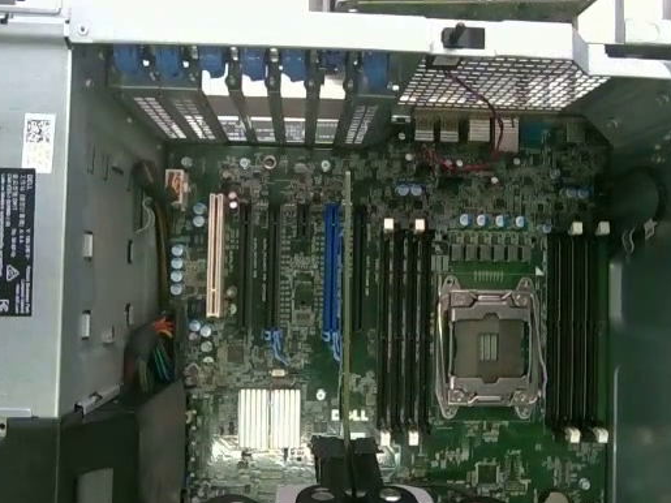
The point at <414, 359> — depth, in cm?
about 37 cm
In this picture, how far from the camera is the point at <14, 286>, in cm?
about 22 cm
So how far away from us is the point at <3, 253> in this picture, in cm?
about 22 cm
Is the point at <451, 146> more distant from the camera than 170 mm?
yes
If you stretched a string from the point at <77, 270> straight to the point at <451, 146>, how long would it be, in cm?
about 27 cm
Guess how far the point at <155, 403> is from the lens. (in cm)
about 28 cm
